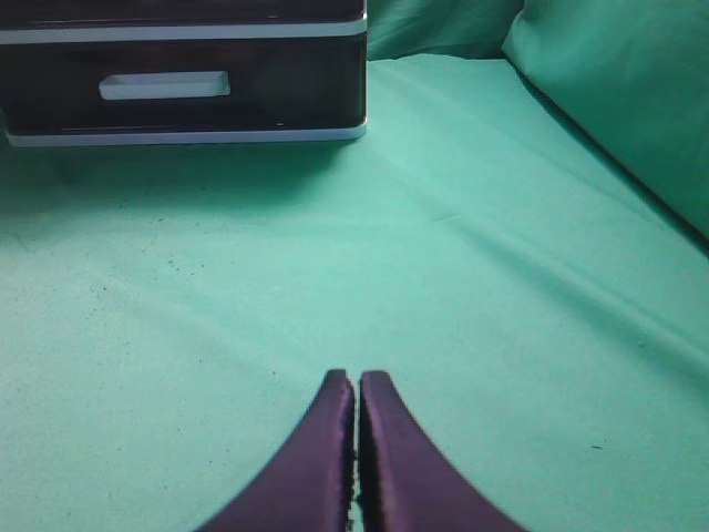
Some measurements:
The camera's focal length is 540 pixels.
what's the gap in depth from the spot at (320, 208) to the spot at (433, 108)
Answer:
14.2 cm
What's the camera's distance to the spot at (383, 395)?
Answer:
10.2 cm
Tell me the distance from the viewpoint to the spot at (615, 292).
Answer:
33.1 cm
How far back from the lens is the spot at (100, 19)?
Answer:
43.1 cm
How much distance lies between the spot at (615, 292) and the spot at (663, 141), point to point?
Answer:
13.0 cm
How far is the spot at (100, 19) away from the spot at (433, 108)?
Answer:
30.7 cm
